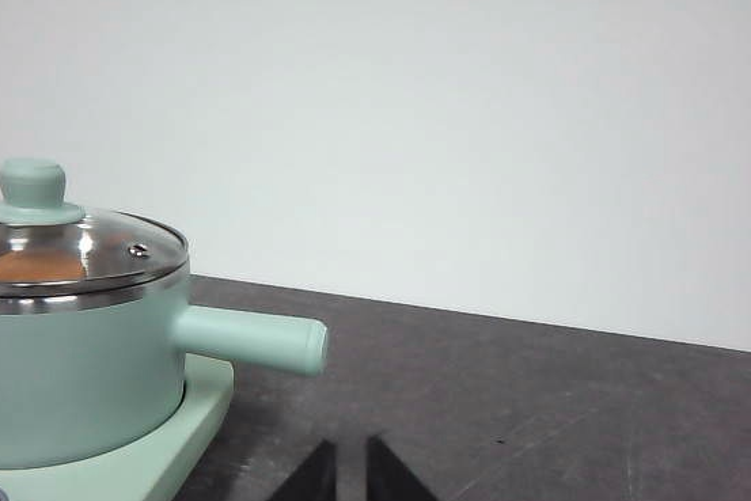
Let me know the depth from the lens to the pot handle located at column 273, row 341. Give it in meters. 0.322 m
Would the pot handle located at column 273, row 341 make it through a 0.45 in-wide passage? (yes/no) No
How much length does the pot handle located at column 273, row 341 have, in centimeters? 8.2 cm
